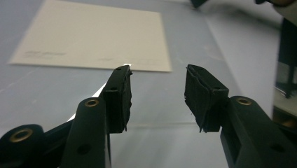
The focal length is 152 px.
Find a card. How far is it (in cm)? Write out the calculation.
Pixel: (94, 36)
Opposite edges: (27, 31), (165, 39)
Apparent span = sqrt((165 - 27)^2 + (39 - 31)^2) = 138 px
Real span: about 18.4 cm
Distance = focal length * real span / apparent span = 152 * 18.4 / 138 = 20.3 cm
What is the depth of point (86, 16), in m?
0.229
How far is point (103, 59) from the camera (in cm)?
18.8
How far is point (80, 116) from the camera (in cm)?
6.7
